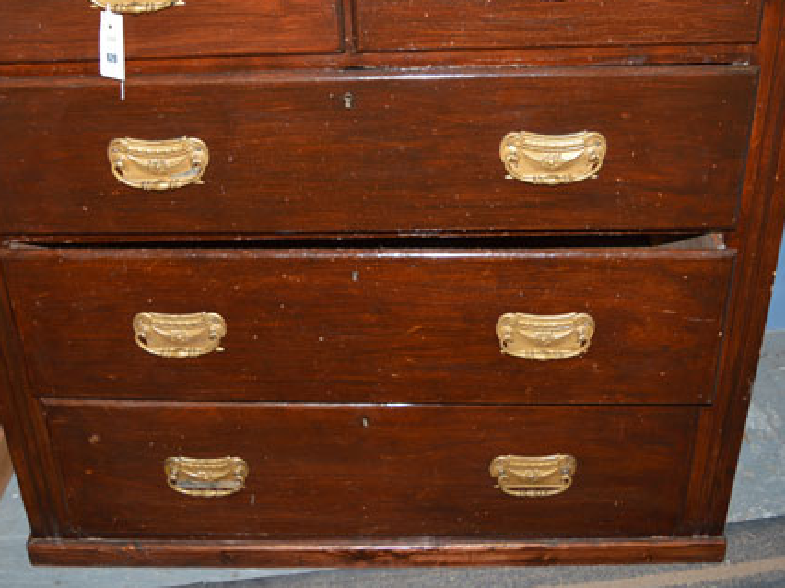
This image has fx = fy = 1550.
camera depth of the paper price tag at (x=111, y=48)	1.80 meters
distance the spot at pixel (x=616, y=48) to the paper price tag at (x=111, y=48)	0.59 meters
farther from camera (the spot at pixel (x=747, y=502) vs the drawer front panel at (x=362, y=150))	The spot at pixel (x=747, y=502)
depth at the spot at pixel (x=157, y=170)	1.87 meters
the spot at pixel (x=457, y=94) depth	1.82 meters
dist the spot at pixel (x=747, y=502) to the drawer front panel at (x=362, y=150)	0.90 meters
